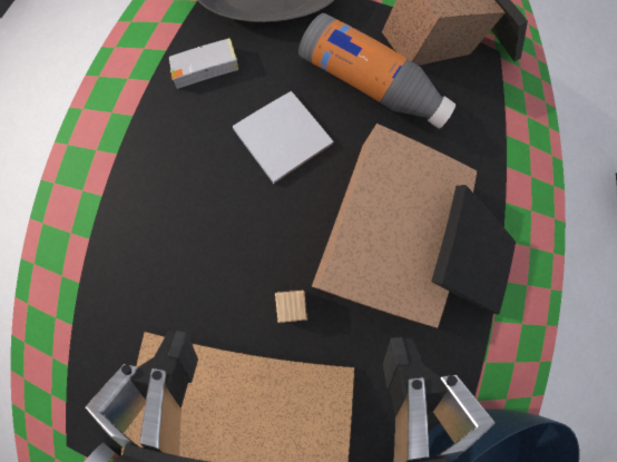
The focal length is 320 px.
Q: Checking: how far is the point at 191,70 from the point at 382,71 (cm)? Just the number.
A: 17.8
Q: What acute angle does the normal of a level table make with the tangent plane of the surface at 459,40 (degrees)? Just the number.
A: 0
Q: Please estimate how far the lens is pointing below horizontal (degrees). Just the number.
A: 80
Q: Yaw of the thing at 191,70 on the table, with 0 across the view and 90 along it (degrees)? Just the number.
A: 20
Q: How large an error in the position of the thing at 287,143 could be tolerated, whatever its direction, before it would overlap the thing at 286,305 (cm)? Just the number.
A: 9.2
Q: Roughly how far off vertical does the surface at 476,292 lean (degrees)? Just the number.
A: 61
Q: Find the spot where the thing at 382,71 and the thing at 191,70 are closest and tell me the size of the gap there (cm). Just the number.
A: 5.9
